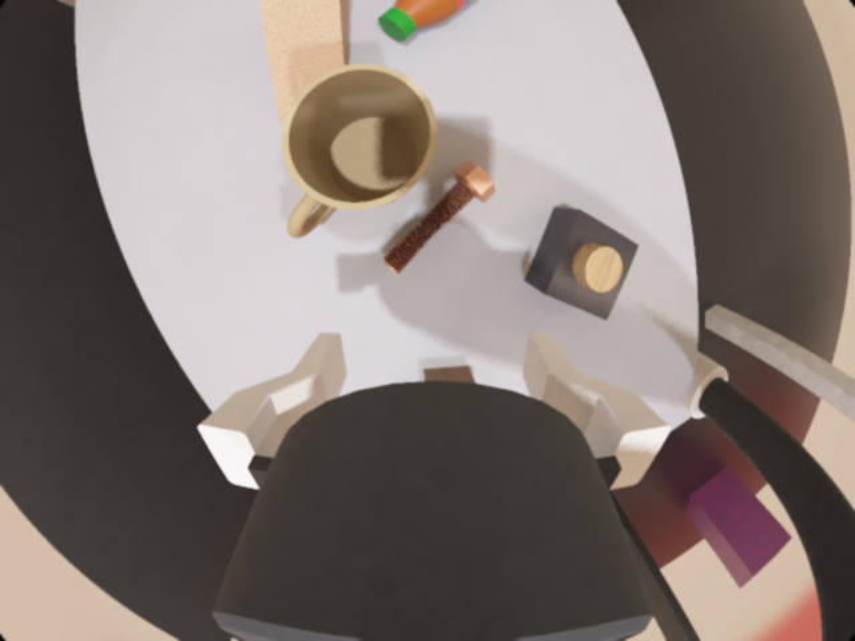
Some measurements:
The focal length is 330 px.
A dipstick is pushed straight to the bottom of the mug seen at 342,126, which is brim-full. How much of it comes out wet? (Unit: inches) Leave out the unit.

4.0

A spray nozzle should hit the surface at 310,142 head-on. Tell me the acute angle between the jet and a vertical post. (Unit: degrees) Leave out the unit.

90

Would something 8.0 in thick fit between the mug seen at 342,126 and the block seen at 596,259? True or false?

false

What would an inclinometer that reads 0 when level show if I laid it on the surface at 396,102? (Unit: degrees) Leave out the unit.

89

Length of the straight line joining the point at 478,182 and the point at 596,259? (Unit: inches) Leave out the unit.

4.2

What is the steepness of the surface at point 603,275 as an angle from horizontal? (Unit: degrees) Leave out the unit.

0

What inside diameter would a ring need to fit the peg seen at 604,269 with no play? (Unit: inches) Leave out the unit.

1.4

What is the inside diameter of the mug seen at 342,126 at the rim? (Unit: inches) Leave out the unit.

2.9

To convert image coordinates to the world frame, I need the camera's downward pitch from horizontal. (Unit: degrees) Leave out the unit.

69

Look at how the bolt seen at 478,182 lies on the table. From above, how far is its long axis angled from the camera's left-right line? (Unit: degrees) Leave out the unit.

46

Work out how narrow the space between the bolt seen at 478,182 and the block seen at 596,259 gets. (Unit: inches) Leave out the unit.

2.4

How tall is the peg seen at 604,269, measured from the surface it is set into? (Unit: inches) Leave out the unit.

0.8

